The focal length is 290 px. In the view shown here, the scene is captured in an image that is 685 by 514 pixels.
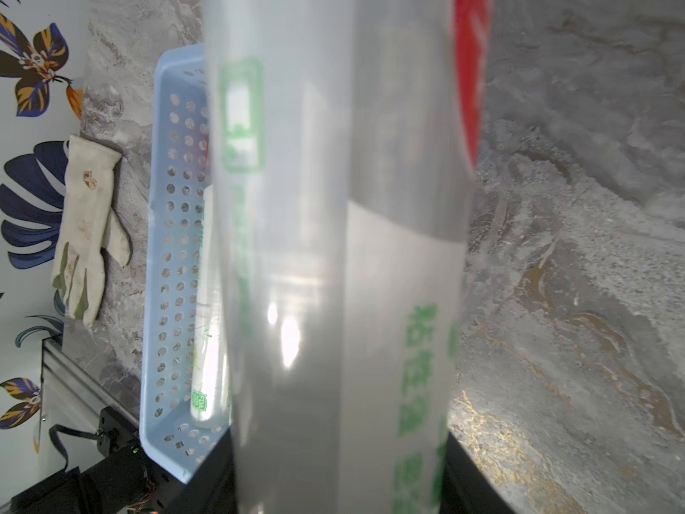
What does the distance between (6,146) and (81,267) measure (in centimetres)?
20.9

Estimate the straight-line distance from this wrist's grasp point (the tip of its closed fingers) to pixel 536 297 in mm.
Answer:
182

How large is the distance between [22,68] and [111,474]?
55.6 centimetres

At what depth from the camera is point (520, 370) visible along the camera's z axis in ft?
0.71

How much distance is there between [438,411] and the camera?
2.96 inches

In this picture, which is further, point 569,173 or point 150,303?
point 150,303

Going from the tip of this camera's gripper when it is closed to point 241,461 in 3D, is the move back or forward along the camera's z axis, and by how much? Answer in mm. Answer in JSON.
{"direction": "back", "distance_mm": 29}

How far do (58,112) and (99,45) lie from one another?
5.76 inches

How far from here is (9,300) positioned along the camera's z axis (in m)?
0.46

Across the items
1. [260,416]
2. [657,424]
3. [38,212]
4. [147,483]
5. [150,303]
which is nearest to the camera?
[260,416]

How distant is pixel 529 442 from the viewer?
21.7 cm

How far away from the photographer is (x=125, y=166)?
383mm

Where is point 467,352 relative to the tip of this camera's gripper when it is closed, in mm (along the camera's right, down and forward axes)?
(99, 22, 134)

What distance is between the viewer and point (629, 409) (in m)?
0.19

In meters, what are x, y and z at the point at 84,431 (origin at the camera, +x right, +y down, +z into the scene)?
(-0.411, 0.260, 0.460)

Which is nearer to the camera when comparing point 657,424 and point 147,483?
point 657,424

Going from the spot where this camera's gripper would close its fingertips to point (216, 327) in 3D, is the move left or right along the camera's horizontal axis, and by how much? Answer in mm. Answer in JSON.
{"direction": "left", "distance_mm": 120}

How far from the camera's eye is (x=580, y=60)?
193 mm

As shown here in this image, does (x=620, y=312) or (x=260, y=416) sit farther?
(x=620, y=312)

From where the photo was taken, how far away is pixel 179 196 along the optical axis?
0.27m

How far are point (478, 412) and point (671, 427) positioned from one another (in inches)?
4.38

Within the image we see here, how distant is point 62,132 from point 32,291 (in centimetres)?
25.3

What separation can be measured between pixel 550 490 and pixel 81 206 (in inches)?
24.46

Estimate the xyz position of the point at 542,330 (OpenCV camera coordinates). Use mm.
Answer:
(144, 49, 209)

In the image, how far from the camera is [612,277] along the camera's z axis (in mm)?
193

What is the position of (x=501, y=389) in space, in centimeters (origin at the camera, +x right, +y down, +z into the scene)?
(12.1, 9.4, 22.1)

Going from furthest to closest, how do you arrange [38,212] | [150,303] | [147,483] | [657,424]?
[38,212], [147,483], [150,303], [657,424]
